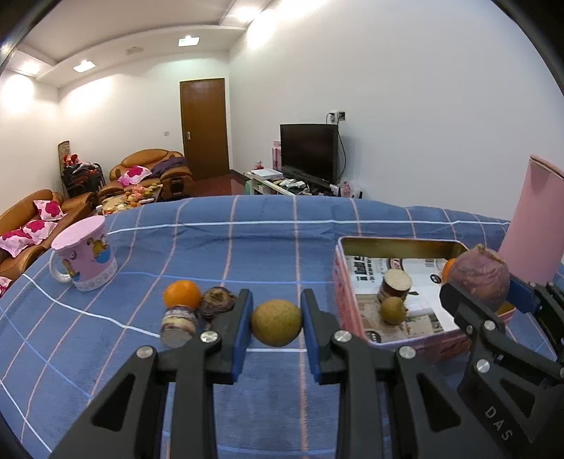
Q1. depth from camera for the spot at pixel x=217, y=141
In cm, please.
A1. About 383.3 centimeters

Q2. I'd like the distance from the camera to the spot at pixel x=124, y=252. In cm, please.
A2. About 29.9 centimeters

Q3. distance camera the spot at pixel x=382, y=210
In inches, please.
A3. About 11.5 inches

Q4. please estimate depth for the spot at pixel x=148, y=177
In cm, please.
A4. About 278.1 centimeters

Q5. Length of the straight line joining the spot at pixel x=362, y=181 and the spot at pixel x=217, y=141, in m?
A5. About 3.383 meters

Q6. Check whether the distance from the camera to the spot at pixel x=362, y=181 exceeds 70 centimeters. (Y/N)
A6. Y

